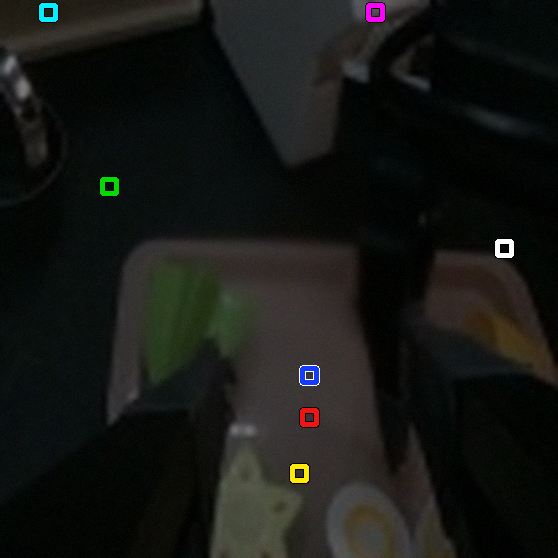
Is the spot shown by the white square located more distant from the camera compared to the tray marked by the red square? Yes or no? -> Yes.
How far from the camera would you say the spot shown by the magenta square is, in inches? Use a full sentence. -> From where the picture was taken, the spot shown by the magenta square is about 14.7 inches away.
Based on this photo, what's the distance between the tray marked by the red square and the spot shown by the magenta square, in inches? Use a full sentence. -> The distance separating the tray marked by the red square and the spot shown by the magenta square is roughly 5.8 inches.
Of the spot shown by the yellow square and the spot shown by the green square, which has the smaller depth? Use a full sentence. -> Between the spot shown by the green square and the spot shown by the yellow square, the nearer to the camera turns out to be the spot shown by the yellow square.
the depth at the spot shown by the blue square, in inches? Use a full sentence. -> From the lens, the spot shown by the blue square is about 15.6 inches away.
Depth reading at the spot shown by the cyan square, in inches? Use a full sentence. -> The estimated depth of the spot shown by the cyan square from the camera is 17.8 inches.
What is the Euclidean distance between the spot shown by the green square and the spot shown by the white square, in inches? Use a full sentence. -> The spot shown by the white square lies at a distance from the spot shown by the green square of about 8.9 inches.
